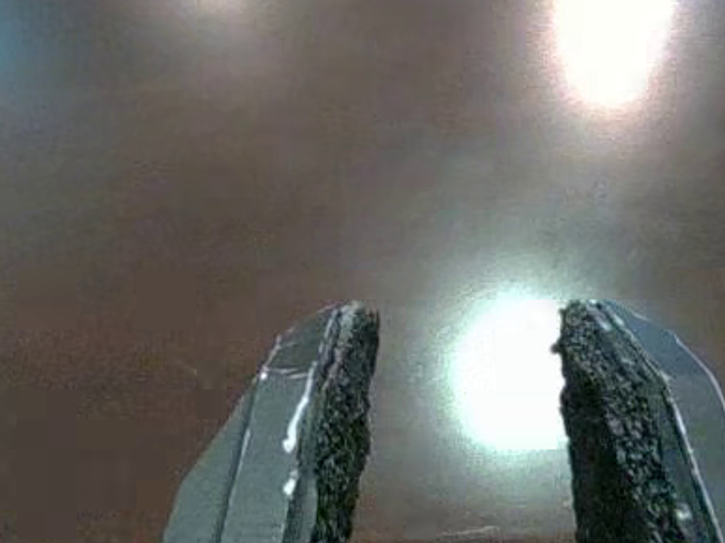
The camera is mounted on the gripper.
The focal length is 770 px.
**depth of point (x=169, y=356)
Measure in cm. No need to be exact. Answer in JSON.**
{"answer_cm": 20}

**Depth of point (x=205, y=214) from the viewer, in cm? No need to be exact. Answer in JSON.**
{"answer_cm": 23}

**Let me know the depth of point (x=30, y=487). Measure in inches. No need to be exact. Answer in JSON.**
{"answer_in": 7}

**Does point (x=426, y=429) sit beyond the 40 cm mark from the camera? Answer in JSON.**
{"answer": false}

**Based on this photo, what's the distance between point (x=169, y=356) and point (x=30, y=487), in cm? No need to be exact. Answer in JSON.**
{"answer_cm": 4}

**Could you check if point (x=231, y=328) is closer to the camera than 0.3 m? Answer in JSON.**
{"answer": true}

